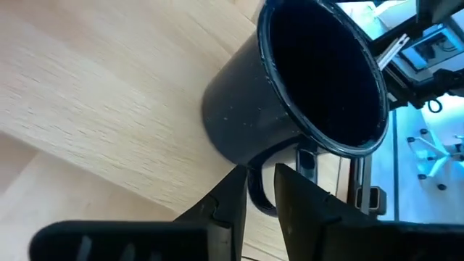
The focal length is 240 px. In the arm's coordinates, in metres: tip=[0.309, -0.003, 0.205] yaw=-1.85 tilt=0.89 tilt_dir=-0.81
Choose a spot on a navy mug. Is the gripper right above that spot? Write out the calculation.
Navy mug: at (266, 116)
Spot straight below the gripper: (197, 192)
Gap right in the picture: about 0.004 m
Gap up in the picture: about 0.029 m
Picture right, in the arm's axes = (cos(yaw), sin(yaw)) = (cos(-1.85), sin(-1.85)) = (-0.276, -0.961)
Picture up, in the arm's axes = (-sin(yaw), cos(yaw)) = (0.961, -0.276)
Move = gap right * picture right + gap up * picture up = 0.004 * (-0.276, -0.961) + 0.029 * (0.961, -0.276) = (0.027, -0.012) m
New position = tip + move = (0.309, -0.003) + (0.027, -0.012) = (0.336, -0.015) m
Distance to move = sqrt(0.027^2 + (-0.012)^2) = 0.030 m
Lined up (within 0.02 m)? 0.030 >= 0.02, so no
